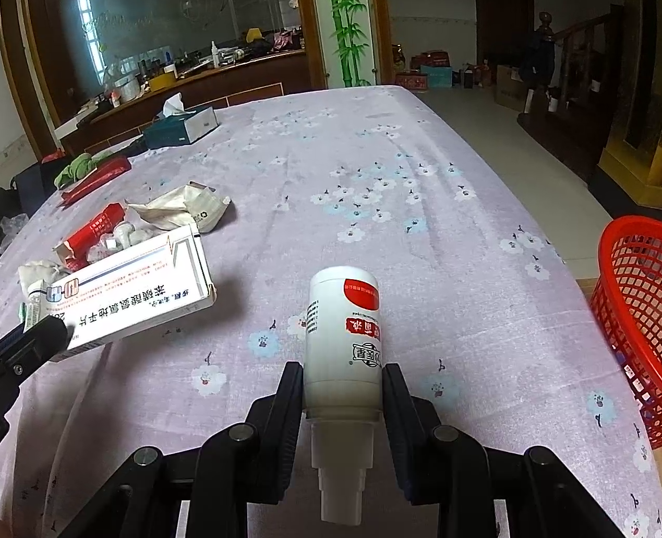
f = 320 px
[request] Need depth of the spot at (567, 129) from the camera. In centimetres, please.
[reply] ~197.2 cm
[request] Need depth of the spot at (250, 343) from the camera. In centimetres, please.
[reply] ~19.3 cm
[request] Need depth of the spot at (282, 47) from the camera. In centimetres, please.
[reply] ~95.5 cm
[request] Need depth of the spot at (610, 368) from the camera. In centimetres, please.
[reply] ~13.0 cm
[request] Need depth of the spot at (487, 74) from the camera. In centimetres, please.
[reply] ~341.8 cm
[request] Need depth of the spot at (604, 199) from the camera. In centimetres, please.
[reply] ~144.0 cm
